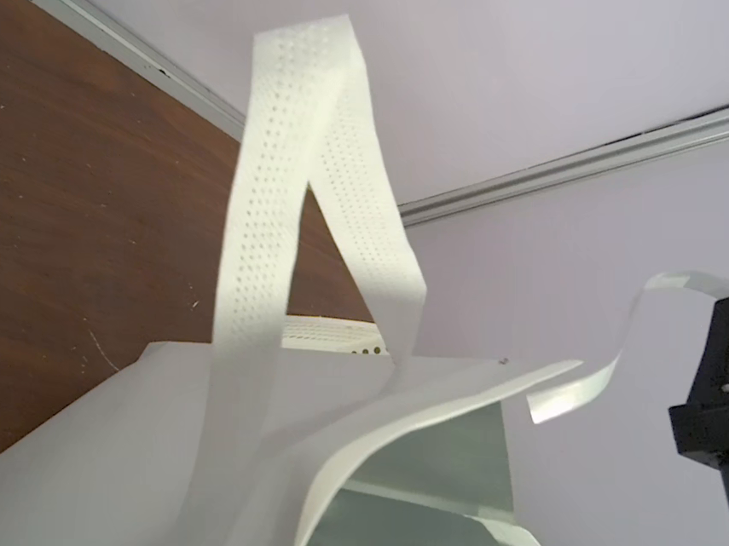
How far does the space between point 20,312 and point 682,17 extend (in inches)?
24.94

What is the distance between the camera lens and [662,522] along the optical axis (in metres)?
0.730

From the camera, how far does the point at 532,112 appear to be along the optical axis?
28.53 inches

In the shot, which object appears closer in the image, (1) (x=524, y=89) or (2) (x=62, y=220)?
(2) (x=62, y=220)

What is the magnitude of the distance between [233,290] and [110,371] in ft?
1.108

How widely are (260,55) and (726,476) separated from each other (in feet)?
1.269

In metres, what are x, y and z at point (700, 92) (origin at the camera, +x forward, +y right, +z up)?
(0.726, 0.371, 0.196)

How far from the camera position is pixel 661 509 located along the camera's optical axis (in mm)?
733

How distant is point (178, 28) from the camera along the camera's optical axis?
19.84 inches

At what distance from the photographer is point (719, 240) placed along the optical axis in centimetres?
76.1

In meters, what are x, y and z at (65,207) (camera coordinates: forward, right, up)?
(0.397, -0.227, 0.045)

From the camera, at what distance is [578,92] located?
69.6cm

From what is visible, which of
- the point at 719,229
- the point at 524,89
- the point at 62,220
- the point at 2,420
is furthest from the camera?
the point at 719,229

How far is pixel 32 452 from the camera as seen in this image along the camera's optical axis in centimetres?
30.3

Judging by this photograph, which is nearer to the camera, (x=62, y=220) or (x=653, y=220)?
(x=62, y=220)

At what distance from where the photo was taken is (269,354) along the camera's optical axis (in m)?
0.127

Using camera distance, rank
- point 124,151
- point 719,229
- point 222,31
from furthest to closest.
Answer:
point 719,229 → point 222,31 → point 124,151

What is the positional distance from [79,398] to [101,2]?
0.314m

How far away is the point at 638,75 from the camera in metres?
0.678

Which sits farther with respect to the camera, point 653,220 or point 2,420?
point 653,220

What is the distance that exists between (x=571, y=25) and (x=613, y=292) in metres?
0.340

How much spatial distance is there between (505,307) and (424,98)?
12.37 inches

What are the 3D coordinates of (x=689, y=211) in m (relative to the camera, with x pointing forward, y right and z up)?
(0.779, 0.381, 0.073)
